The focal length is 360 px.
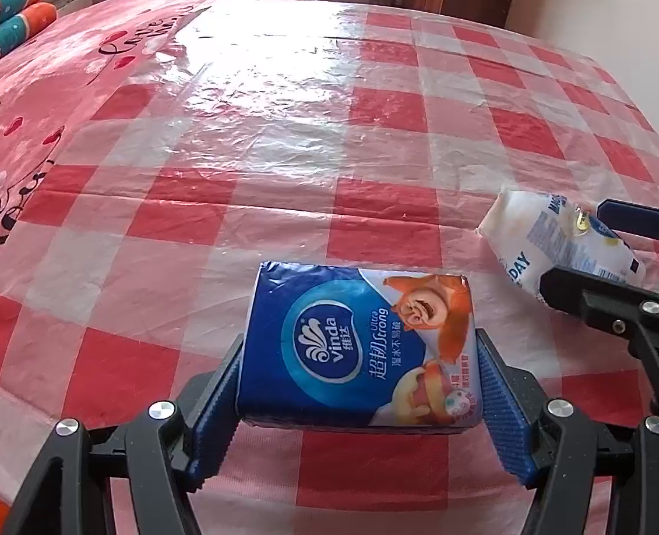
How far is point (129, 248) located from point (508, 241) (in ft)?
0.643

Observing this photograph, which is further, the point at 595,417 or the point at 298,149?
the point at 298,149

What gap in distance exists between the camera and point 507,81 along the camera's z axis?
0.954ft

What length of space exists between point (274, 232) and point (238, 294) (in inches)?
1.53

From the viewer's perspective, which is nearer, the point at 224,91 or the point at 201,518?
the point at 201,518

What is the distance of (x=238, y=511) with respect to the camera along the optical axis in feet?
0.361

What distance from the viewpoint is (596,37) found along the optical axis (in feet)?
2.094

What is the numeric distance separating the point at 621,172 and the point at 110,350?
1.255ft

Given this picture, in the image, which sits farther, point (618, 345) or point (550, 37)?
point (550, 37)

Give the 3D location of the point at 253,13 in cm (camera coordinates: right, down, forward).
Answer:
(-10.8, -33.0, 37.6)

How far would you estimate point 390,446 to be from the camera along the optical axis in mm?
126

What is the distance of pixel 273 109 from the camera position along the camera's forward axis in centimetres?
24.2

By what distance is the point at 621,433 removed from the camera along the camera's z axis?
61 mm

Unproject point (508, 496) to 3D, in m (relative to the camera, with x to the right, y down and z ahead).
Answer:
(0.070, 0.095, 0.110)

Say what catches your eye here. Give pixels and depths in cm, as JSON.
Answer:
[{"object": "white plastic package", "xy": [535, 238], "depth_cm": 14.9}, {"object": "blue Vinda tissue pack", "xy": [360, 349], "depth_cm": 10.4}, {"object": "checked tablecloth", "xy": [307, 145], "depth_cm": 22.0}]

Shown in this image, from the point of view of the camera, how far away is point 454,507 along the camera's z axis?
0.361ft

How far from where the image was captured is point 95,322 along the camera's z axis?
0.150 m

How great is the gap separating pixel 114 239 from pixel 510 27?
1635 millimetres
